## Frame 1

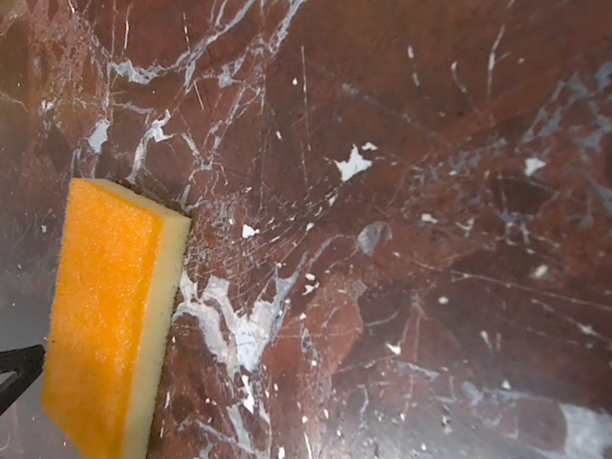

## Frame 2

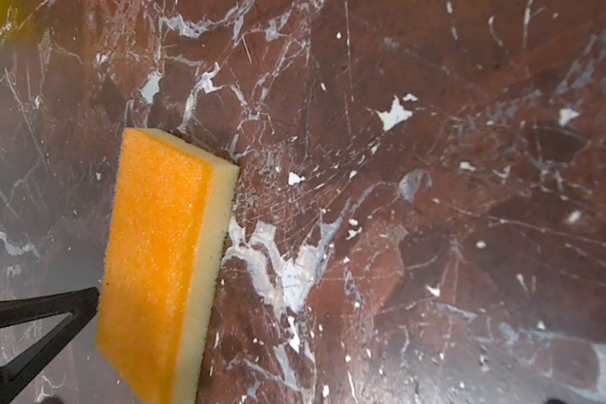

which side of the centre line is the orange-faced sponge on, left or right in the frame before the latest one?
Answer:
left
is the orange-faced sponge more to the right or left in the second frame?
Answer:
left
